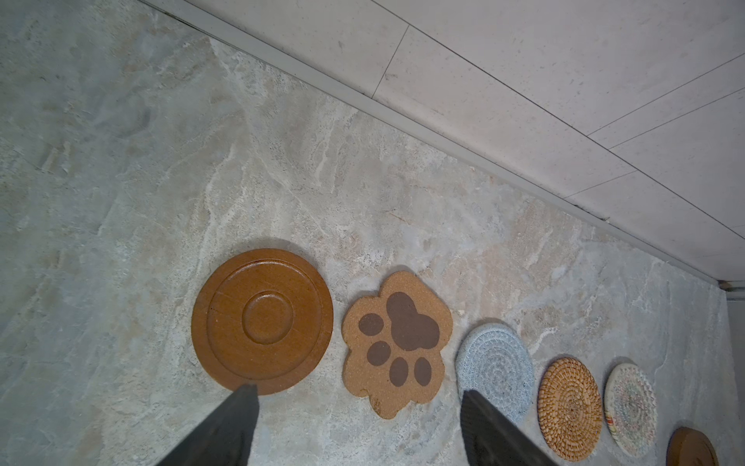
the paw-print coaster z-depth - 254 mm
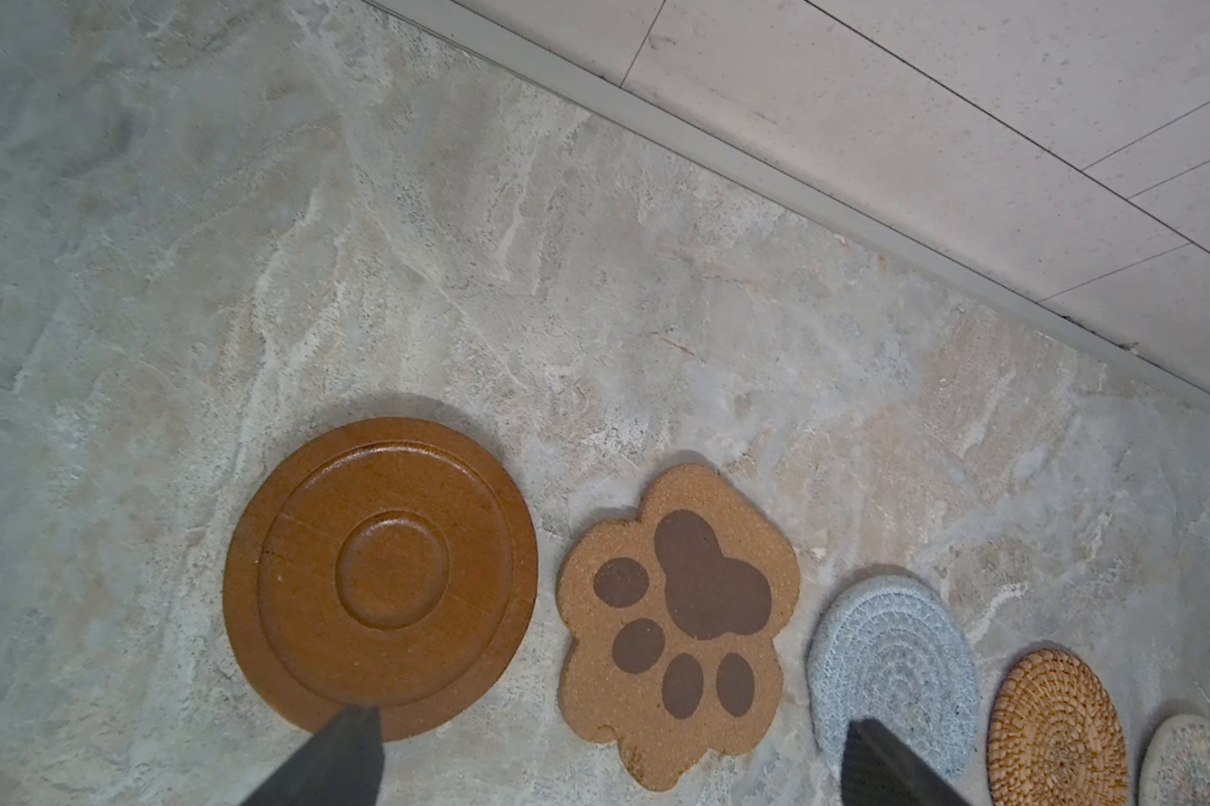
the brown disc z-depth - 222 mm
